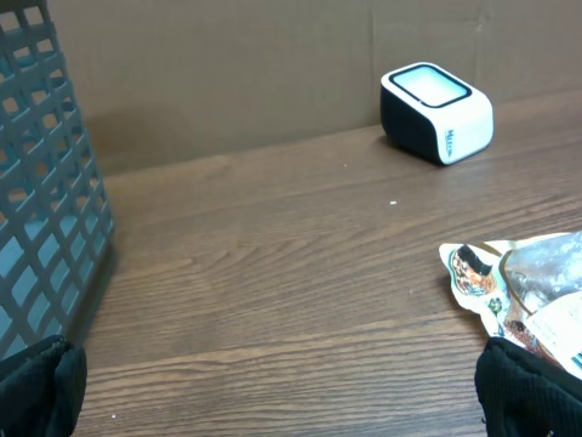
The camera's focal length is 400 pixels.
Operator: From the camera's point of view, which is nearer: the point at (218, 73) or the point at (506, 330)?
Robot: The point at (506, 330) is closest.
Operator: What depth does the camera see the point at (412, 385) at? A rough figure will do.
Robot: Maybe 25 centimeters.
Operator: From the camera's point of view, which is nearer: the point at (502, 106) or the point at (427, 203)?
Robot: The closer one is the point at (427, 203).
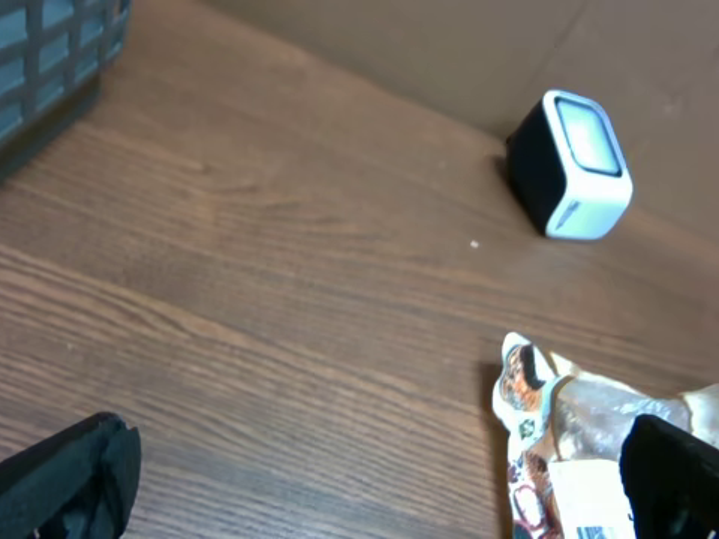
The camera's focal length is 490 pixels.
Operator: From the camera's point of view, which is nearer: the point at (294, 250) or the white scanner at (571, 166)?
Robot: The point at (294, 250) is closest.
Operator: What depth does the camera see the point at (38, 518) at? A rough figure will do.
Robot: Maybe 7 centimeters.
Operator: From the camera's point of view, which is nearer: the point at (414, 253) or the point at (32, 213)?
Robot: The closer one is the point at (32, 213).
